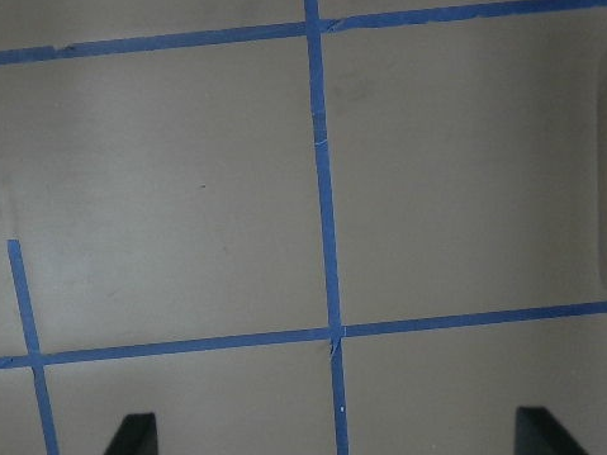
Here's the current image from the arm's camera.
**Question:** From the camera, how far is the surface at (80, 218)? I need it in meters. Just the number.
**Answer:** 0.454

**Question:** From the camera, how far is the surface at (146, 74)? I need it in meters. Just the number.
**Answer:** 0.430

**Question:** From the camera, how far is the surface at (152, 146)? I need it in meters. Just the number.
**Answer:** 0.443

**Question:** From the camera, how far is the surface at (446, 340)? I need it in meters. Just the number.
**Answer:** 0.488

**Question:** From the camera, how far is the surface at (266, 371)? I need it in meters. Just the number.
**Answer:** 0.489

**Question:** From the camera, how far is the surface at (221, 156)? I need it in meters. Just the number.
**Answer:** 0.447

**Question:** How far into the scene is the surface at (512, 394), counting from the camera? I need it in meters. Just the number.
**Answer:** 0.502

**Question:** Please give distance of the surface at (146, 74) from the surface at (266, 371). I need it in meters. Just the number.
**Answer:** 0.255

